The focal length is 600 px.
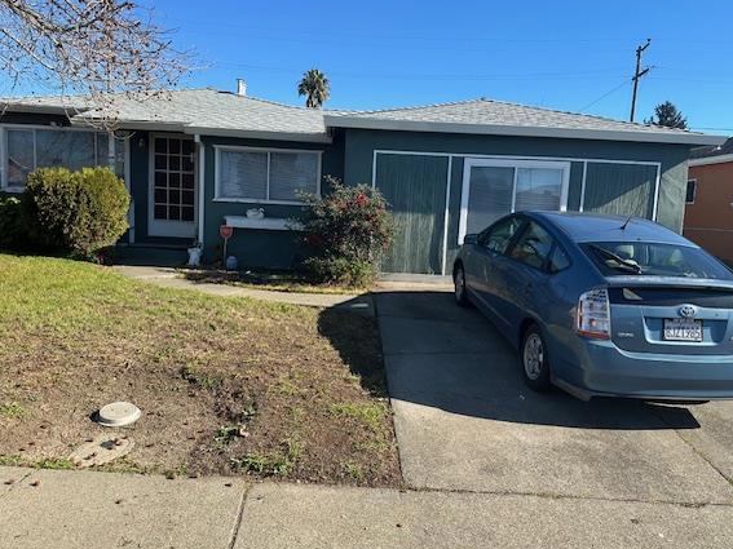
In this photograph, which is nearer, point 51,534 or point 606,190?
point 51,534

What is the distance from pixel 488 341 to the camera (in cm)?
672

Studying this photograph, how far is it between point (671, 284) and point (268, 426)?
3184 mm

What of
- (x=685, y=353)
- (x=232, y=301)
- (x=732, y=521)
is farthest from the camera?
(x=232, y=301)

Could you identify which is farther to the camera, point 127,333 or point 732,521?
point 127,333

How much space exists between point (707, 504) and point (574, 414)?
1339 mm

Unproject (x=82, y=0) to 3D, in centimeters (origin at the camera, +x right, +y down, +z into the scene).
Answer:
(-262, -253, 547)

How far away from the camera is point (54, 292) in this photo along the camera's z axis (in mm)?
7018

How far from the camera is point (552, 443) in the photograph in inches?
172

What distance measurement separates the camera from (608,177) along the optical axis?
11.1 metres

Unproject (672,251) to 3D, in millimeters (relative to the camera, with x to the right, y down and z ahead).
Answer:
(2689, -204, 5331)

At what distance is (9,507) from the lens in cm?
314

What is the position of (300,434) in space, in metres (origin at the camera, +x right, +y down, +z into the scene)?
(-0.46, 1.11, 4.15)

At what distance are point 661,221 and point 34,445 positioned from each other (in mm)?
10816

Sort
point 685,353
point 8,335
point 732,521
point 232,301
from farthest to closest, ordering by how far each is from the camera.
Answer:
point 232,301 → point 8,335 → point 685,353 → point 732,521

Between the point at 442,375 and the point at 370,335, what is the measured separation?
4.41 feet

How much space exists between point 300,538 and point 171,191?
452 inches

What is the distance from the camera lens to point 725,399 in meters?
4.70

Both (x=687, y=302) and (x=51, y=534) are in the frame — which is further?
(x=687, y=302)

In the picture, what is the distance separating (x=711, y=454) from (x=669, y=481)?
0.70 meters

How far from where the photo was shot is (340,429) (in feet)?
14.0

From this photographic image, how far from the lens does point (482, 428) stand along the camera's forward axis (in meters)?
4.57

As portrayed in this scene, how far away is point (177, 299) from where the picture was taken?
24.3 ft
